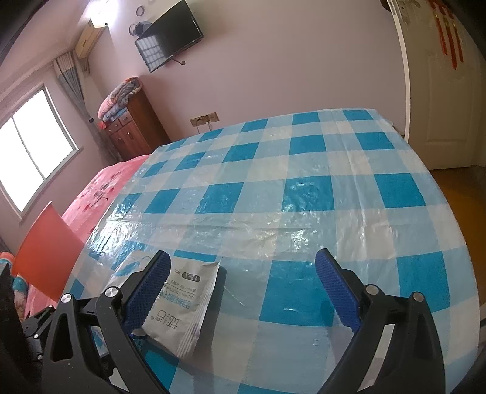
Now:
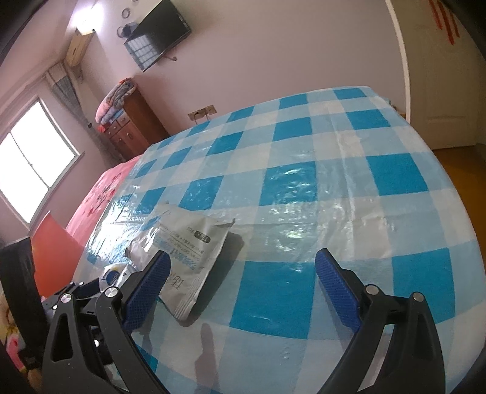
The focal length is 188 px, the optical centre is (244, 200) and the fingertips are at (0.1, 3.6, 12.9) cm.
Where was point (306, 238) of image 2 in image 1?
[326, 242]
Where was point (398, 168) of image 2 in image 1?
[401, 186]
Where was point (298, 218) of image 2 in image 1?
[318, 224]
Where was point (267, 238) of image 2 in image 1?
[290, 241]
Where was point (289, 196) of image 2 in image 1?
[309, 204]
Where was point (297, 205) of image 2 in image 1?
[317, 213]
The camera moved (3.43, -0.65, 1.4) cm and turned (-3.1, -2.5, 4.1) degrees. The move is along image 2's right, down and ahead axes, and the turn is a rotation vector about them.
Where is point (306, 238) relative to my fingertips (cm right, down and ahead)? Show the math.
Same point in image 1: (326, 242)
Lens distortion: too large to triangulate
Depth by eye ≈ 13.8 cm
Right of the camera ≈ 4.8 cm
Down from the camera ≈ 3.0 cm
From the fingertips = (right, down, depth) − fingertips = (4.8, 3.0, 13.8) − (0.1, 3.6, 12.9) = (4.7, -0.6, 0.9) cm
Is that point where the fingertips would close? maybe
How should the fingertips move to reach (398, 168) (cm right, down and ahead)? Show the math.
Same point in image 1: (401, 186)
Lens distortion: too large to triangulate
Depth by eye ≈ 13.6 cm
Right of the camera ≈ 15.1 cm
Down from the camera ≈ -3.1 cm
From the fingertips = (right, down, depth) − fingertips = (15.1, -3.1, 13.6) − (0.1, 3.6, 12.9) = (15.0, -6.7, 0.7) cm
Is that point where the fingertips would close? no
